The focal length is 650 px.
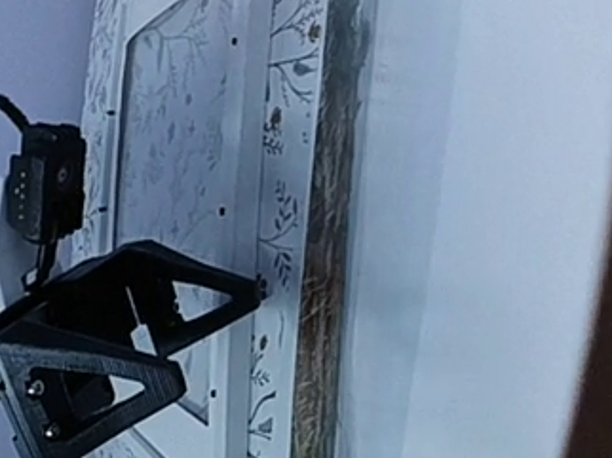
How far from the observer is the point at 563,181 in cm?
18.6

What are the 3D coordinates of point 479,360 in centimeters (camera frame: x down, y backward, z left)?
(4.4, -21.0, -5.9)

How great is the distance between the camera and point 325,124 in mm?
303

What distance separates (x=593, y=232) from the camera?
17.4cm

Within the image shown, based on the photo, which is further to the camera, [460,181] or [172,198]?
[172,198]

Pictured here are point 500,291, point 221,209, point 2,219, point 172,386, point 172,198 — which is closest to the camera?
point 500,291

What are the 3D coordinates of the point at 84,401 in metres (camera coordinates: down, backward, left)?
(0.078, -0.276, 0.101)

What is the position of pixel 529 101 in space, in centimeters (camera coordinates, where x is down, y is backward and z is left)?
(-4.2, -19.8, -7.2)

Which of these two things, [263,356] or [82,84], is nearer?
[263,356]

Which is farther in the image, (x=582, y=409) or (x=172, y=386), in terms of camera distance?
(x=172, y=386)

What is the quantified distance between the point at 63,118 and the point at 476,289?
79.7 cm

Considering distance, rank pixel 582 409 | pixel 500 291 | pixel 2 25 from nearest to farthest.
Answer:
pixel 582 409
pixel 500 291
pixel 2 25

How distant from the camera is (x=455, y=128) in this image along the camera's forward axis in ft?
0.75

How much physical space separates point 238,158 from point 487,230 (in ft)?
0.67

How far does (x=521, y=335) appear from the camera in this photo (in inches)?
7.69

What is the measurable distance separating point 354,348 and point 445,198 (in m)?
0.08

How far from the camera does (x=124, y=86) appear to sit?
63.4cm

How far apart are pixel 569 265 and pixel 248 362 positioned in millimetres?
217

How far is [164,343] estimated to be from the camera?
355 mm

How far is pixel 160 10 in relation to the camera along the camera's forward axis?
0.54m

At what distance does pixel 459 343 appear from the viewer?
0.718ft

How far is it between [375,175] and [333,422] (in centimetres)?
11.2

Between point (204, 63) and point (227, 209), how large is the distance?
121 millimetres
